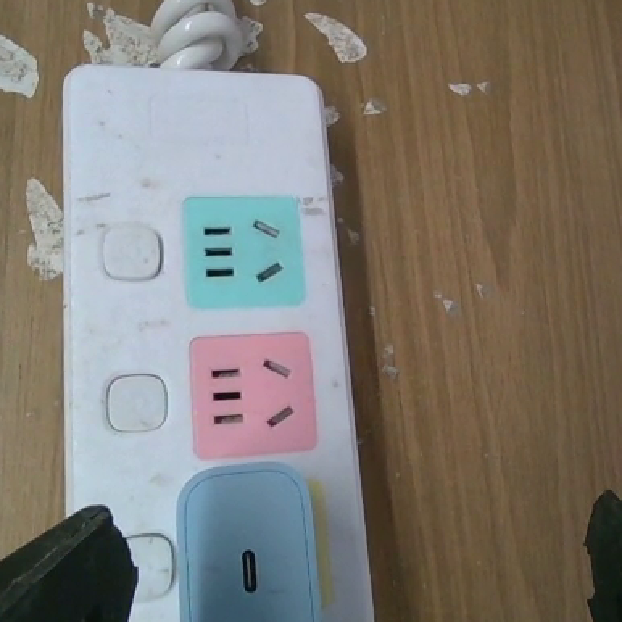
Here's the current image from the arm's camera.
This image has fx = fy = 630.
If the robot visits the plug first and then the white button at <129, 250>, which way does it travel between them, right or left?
Left.
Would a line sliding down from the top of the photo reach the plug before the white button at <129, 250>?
No.
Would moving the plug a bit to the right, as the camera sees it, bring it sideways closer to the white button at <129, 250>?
No.
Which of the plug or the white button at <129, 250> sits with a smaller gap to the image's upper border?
The white button.
